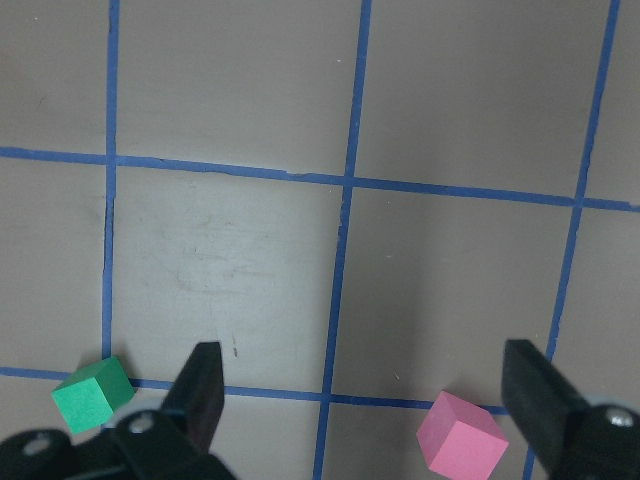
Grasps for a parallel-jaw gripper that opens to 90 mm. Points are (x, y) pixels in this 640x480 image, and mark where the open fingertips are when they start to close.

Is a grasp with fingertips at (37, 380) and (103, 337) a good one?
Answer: No

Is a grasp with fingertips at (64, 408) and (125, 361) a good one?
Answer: Yes

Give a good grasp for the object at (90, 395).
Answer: [[78, 364], [109, 417]]

